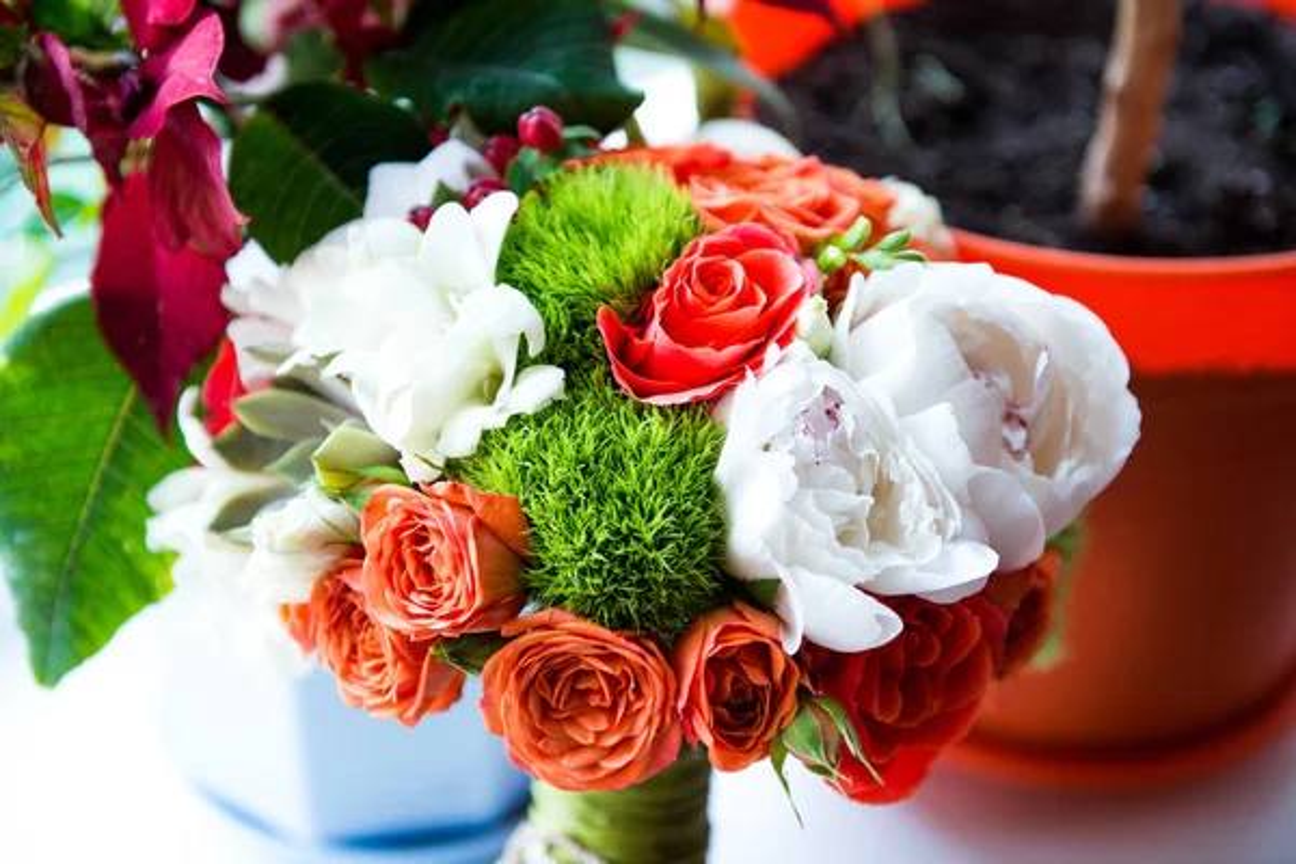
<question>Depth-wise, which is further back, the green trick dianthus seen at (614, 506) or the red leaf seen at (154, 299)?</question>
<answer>red leaf</answer>
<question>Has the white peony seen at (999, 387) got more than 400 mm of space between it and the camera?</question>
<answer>yes</answer>
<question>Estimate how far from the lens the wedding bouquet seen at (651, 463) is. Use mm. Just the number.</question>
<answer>557</answer>
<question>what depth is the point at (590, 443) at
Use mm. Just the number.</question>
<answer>561</answer>
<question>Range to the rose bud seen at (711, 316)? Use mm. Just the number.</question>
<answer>566</answer>
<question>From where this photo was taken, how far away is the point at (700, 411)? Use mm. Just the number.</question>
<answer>569</answer>
